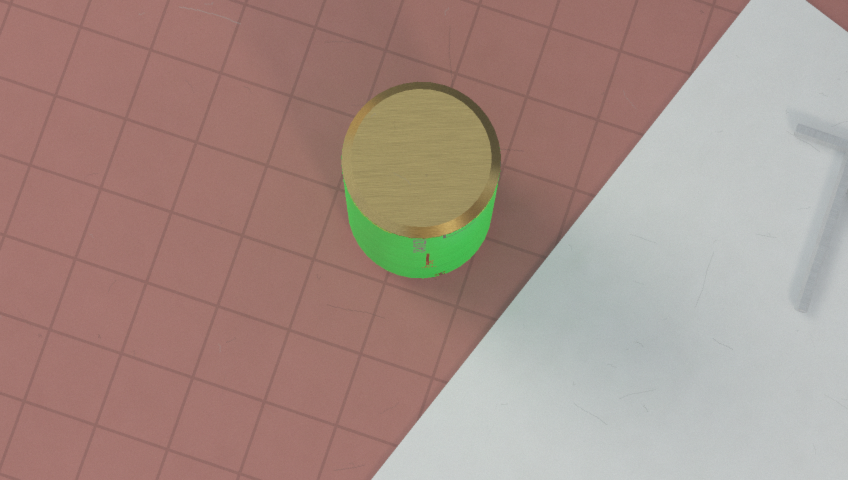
### Depth to the can at (420, 178), please. Report lengths in centimeters.
106cm

### Depth to the point at (357, 229), please. Report lengths in centimeters.
113cm

### Depth to the point at (810, 263), please. Report lengths in centimeters.
118cm

### Depth to the point at (403, 250), please. Report lengths in centimeters.
110cm

### Depth to the point at (343, 135), please. Report lengths in centimeters.
119cm

### Depth to the point at (460, 202), please. Report lengths in centimeters.
106cm

